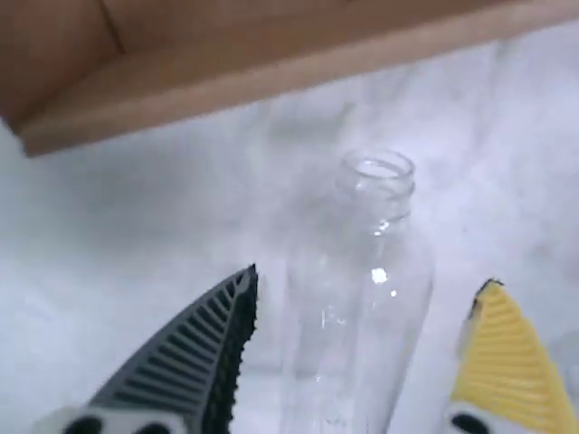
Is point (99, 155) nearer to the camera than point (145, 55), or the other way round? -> point (145, 55)
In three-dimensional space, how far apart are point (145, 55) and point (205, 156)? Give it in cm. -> 3.4
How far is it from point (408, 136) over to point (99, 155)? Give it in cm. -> 9.0
